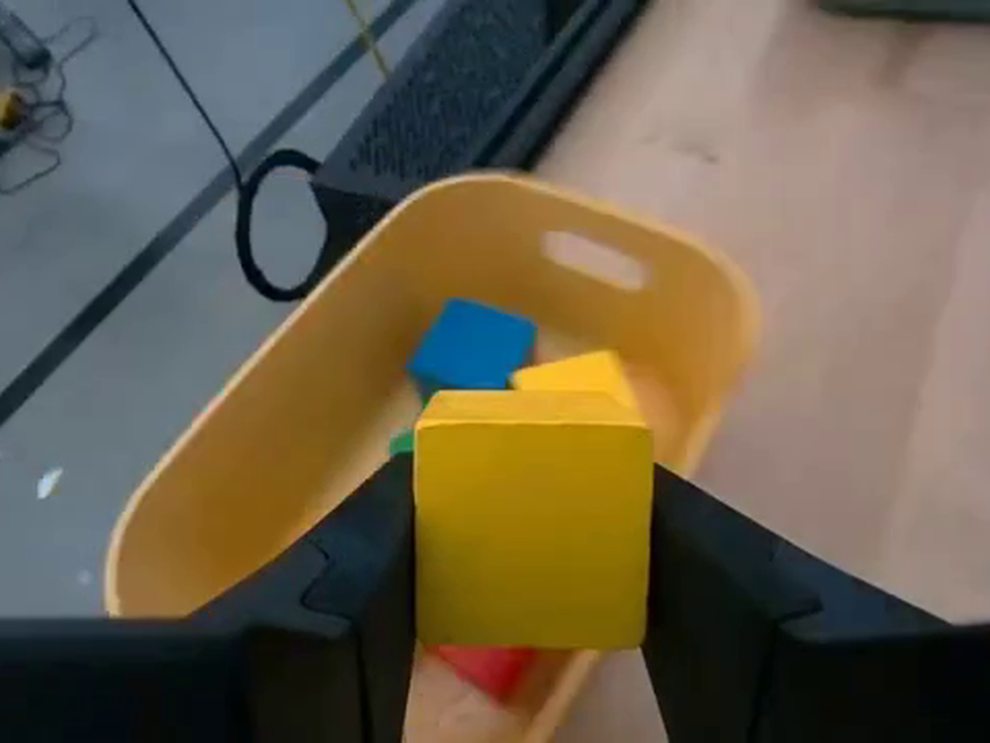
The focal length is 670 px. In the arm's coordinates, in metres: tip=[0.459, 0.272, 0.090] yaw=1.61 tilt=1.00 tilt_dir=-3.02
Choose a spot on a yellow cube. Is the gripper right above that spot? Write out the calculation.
Yellow cube: at (533, 523)
Going straight down, the gripper lands at: (523, 494)
Gap right in the image ≈ 0.002 m
Gap up in the image ≈ -0.015 m
Image right, in the arm's axes = (cos(yaw), sin(yaw)) = (cos(1.61), sin(1.61)) = (-0.039, 0.999)
Image up, in the arm's axes = (-sin(yaw), cos(yaw)) = (-0.999, -0.039)
Move = gap right × image right + gap up × image up = 0.002 × (-0.039, 0.999) + (-0.015) × (-0.999, -0.039) = (0.015, 0.003) m
New position = tip + move = (0.459, 0.272) + (0.015, 0.003) = (0.474, 0.275) m
Distance to move = √(0.015² + 0.003²) = 0.015 m
Lined up (within 0.02 m)? 0.015 < 0.02, so yes
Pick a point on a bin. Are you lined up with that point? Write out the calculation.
Bin: at (477, 269)
Going straight down, the gripper lands at: (523, 494)
Gap right in the image ≈ -0.011 m
Gap up in the image ≈ 0.102 m
Image right, in the arm's axes = (cos(yaw), sin(yaw)) = (cos(1.61), sin(1.61)) = (-0.039, 0.999)
Image up, in the arm's axes = (-sin(yaw), cos(yaw)) = (-0.999, -0.039)
Move = gap right × image right + gap up × image up = -0.011 × (-0.039, 0.999) + 0.102 × (-0.999, -0.039) = (-0.101, -0.015) m
New position = tip + move = (0.459, 0.272) + (-0.101, -0.015) = (0.358, 0.257) m
Distance to move = √((-0.101)² + (-0.015)²) = 0.102 m
Lined up (within 0.02 m)? 0.102 ≥ 0.02, so no
